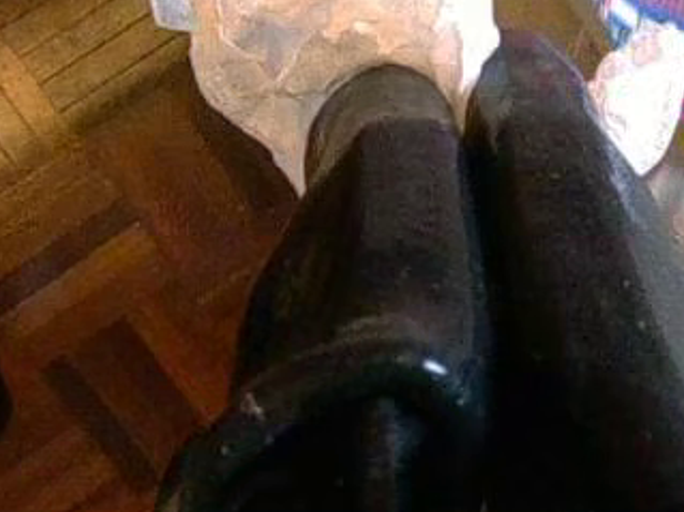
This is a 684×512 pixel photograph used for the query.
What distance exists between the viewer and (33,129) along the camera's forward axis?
26.74 inches

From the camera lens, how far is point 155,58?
68.2 centimetres

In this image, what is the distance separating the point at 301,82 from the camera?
0.099 m

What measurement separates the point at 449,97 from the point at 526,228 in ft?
0.098

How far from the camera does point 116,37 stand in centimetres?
67.8

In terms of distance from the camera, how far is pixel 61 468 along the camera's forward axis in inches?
27.96

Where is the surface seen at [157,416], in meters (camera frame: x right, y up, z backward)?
(-0.144, -0.125, -0.707)

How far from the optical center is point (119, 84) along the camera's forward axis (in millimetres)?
680

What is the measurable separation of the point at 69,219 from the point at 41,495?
0.713 ft

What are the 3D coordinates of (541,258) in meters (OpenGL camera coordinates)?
(0.014, 0.000, -0.059)

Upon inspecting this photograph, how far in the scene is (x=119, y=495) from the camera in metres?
0.715

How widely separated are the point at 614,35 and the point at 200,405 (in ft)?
1.785

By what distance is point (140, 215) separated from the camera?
689mm

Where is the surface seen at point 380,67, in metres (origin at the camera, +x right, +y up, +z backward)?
(0.004, 0.020, -0.090)

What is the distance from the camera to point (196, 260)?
2.282 ft

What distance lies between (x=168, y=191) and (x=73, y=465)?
0.227 m
